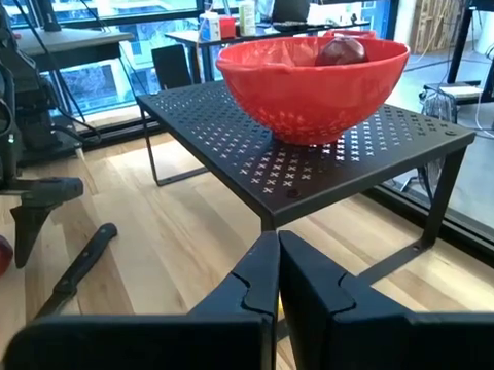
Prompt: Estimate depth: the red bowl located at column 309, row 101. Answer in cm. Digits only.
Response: 22.4

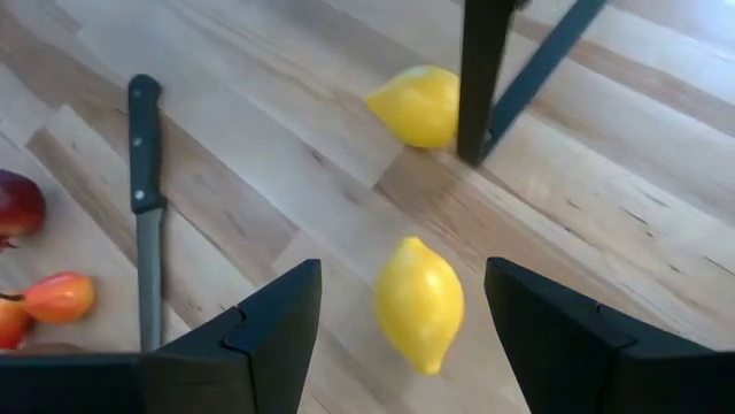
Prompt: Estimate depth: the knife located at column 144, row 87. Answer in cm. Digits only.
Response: 26.6

